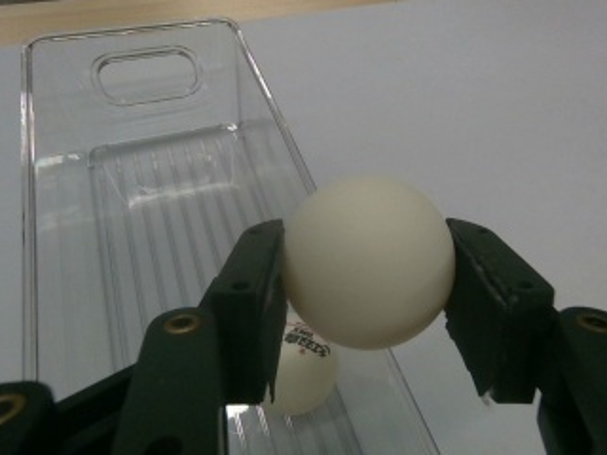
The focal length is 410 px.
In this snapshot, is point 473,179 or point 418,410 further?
point 473,179

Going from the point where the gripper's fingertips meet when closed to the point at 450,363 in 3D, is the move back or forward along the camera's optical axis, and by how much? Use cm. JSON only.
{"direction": "forward", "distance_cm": 8.5}

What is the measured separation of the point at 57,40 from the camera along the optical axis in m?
0.20

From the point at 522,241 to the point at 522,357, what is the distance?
194 mm

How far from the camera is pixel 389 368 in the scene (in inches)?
7.62

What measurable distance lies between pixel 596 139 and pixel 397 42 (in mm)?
173

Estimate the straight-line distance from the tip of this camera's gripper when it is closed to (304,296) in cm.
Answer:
3.2

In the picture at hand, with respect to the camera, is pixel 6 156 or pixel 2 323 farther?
pixel 6 156

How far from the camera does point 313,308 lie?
8.4 centimetres

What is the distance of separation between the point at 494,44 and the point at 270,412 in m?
0.35

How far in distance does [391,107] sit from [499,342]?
10.01 inches

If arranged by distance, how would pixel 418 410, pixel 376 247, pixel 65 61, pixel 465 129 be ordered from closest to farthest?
1. pixel 376 247
2. pixel 418 410
3. pixel 65 61
4. pixel 465 129

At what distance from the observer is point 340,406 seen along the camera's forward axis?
0.604 ft

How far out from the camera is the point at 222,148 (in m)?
0.26

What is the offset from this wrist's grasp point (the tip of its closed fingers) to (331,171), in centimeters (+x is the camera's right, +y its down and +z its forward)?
(0.2, -4.3, 14.8)

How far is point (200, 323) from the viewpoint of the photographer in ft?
0.23

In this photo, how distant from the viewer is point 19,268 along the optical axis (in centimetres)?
21.6

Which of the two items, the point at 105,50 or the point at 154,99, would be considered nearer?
the point at 105,50

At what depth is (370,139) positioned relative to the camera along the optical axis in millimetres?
279

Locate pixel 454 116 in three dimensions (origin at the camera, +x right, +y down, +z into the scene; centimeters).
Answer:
(11.1, -8.2, 29.8)

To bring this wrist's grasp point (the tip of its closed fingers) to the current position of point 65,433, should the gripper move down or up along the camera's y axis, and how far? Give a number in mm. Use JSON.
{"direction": "down", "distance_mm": 23}

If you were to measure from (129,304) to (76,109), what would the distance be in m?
0.11

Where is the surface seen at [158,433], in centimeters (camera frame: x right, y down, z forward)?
(-1.7, 2.5, 5.0)

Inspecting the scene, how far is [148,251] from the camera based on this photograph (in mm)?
222

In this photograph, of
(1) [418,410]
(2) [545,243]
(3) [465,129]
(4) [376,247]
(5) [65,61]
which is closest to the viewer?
(4) [376,247]

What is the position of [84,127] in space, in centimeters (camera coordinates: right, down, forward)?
(-12.7, -5.8, 24.4)

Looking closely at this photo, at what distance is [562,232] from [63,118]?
0.984 ft
